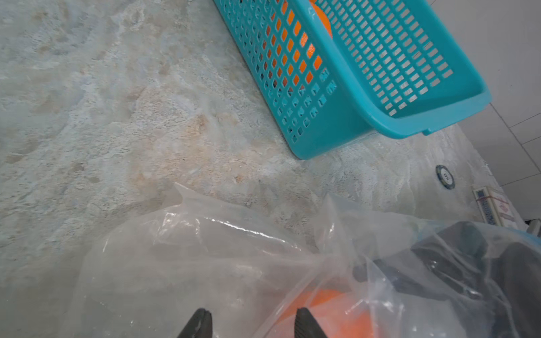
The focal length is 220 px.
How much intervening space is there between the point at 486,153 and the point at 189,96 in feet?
2.083

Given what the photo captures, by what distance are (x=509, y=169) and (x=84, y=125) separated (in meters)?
0.729

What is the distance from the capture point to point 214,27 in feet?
0.899

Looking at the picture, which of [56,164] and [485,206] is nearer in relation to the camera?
[56,164]

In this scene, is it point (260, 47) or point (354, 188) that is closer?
point (260, 47)

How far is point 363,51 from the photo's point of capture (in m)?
0.372

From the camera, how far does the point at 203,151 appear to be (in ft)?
0.645

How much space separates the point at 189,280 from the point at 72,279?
67 mm

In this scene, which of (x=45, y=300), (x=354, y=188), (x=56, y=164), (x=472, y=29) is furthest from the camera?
(x=472, y=29)

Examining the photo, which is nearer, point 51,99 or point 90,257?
point 90,257

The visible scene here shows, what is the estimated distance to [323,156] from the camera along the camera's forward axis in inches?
10.54

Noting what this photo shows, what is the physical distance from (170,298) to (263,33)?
22.4cm

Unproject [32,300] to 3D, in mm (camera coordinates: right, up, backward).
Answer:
(-131, -67, -107)

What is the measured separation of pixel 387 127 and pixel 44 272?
218 millimetres

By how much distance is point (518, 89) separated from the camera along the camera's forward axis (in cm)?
48.2

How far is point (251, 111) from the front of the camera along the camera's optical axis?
0.244 metres

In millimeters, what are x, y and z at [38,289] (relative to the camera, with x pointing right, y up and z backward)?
(-130, -63, -110)

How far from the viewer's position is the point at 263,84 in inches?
9.65

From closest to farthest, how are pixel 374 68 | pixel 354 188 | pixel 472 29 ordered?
pixel 354 188 < pixel 374 68 < pixel 472 29

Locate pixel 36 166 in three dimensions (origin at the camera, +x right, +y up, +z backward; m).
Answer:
(-0.153, 0.002, -0.134)

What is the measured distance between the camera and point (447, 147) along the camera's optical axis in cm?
44.2

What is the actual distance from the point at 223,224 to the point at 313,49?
0.144m

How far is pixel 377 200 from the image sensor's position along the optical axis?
0.928 ft
